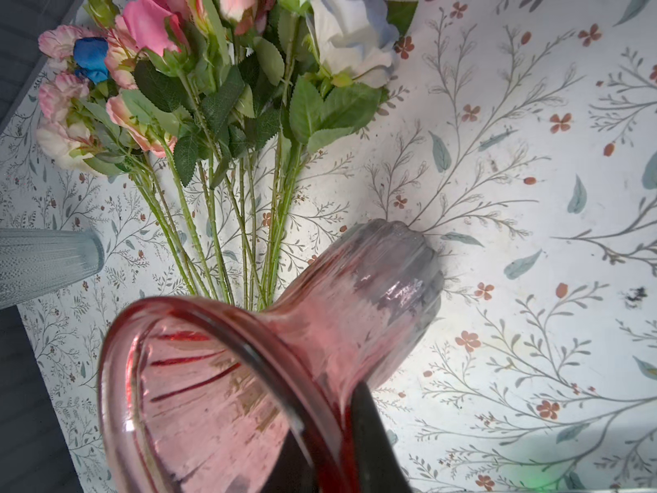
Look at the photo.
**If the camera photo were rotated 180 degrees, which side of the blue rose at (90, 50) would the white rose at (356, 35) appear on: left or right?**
left

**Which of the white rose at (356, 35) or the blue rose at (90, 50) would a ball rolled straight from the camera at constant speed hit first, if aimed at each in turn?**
the white rose

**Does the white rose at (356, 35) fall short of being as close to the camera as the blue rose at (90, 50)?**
no

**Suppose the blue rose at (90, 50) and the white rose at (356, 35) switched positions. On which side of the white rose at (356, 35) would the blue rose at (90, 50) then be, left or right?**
right

